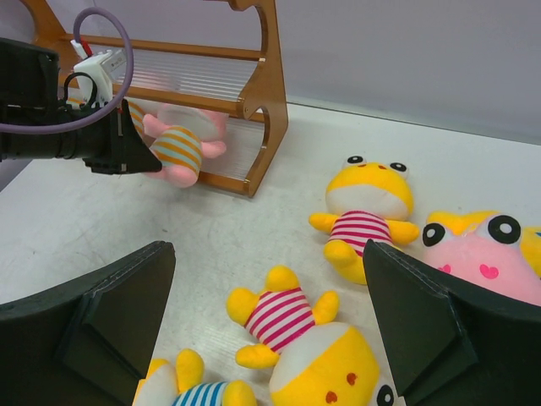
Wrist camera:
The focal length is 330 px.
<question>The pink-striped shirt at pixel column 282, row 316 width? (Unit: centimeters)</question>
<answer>The pink-striped shirt at pixel column 282, row 316: about 7.4 centimeters.</answer>
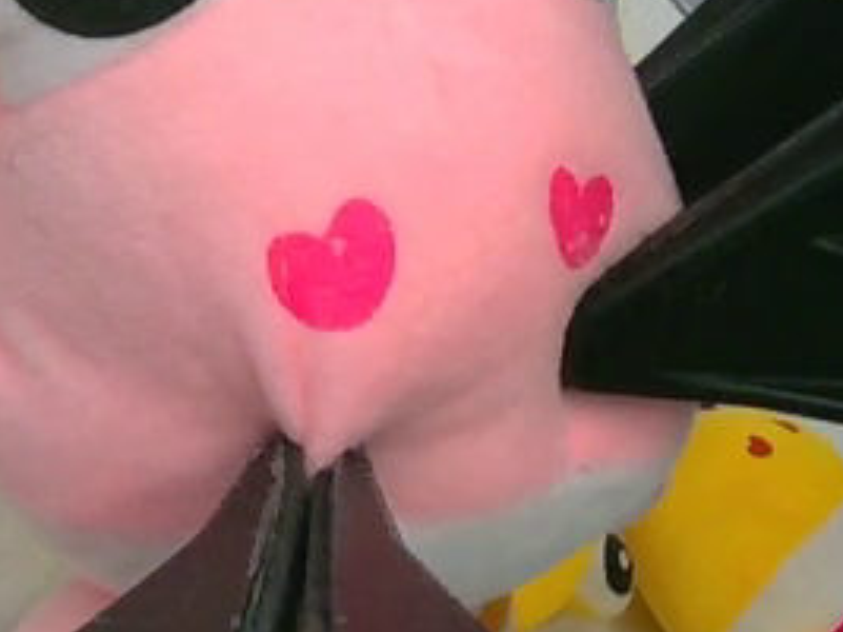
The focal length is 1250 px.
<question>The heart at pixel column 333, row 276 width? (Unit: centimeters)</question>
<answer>The heart at pixel column 333, row 276: about 1.4 centimeters.</answer>
